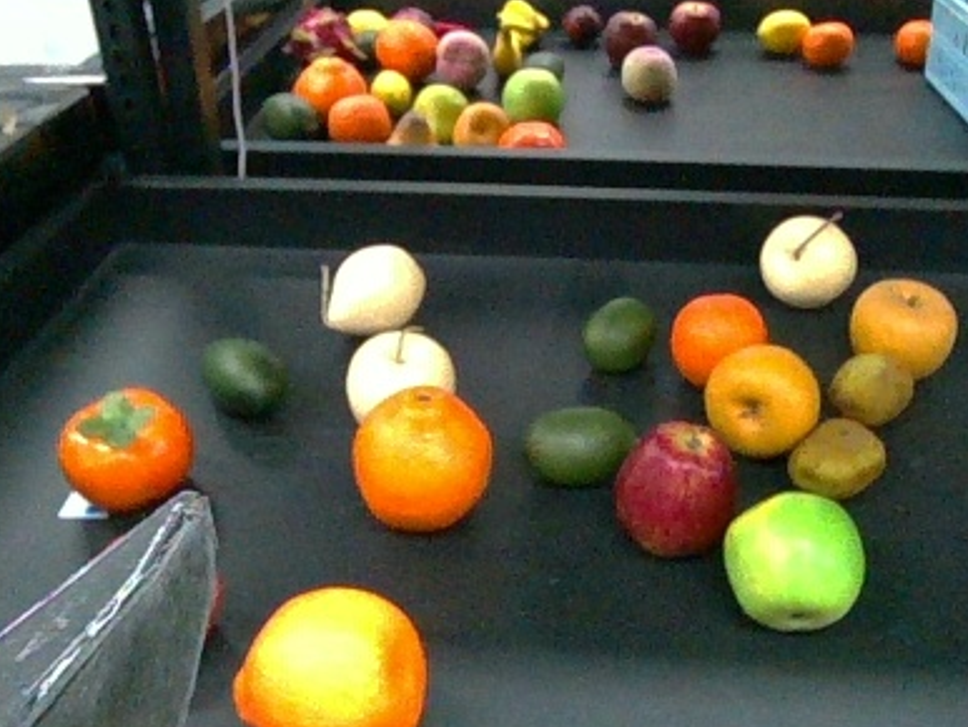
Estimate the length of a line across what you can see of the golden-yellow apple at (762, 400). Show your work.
Physical size ≈ 8.3 cm
Endpoints: (721, 359), (801, 438)
Size in the image = √((801 - 721)² + (438 - 359)²) = 112 px
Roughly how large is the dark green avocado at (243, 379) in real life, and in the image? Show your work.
Physical size ≈ 6.6 cm
Endpoints: (204, 379), (287, 379)
Size in the image = 287 - 204 = 83 px
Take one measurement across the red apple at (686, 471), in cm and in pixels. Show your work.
Physical size ≈ 9.1 cm
Endpoints: (647, 549), (709, 426)
Size in the image = √((709 - 647)² + (549 - 426)²) = 138 px
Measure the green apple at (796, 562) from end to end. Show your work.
Physical size ≈ 8.5 cm
Endpoints: (723, 562), (866, 562)
Size in the image = 866 - 723 = 143 px
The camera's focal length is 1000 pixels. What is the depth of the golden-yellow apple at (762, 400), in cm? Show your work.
Distance from the camera = focal length · physical size / size in the image = 1000 · 8.3 / 112 = 74.1 cm
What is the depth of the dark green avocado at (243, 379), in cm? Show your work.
Distance from the camera = focal length · physical size / size in the image = 1000 · 6.6 / 83 = 79.5 cm
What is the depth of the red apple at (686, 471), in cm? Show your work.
Distance from the camera = focal length · physical size / size in the image = 1000 · 9.1 / 138 = 65.9 cm
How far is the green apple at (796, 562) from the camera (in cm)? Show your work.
Distance from the camera = focal length · physical size / size in the image = 1000 · 8.5 / 143 = 59.4 cm
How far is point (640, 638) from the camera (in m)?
0.616
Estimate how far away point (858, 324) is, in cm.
86.6
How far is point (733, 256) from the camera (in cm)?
104.3
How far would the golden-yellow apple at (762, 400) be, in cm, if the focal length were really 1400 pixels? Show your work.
Distance from the camera = focal length · physical size / size in the image = 1400 · 8.3 / 112 = 103.8 cm
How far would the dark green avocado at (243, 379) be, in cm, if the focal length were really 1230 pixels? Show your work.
Distance from the camera = focal length · physical size / size in the image = 1230 · 6.6 / 83 = 97.8 cm
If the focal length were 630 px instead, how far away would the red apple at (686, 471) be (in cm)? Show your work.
Distance from the camera = focal length · physical size / size in the image = 630 · 9.1 / 138 = 41.5 cm
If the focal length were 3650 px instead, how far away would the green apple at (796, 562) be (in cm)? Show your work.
Distance from the camera = focal length · physical size / size in the image = 3650 · 8.5 / 143 = 217.0 cm
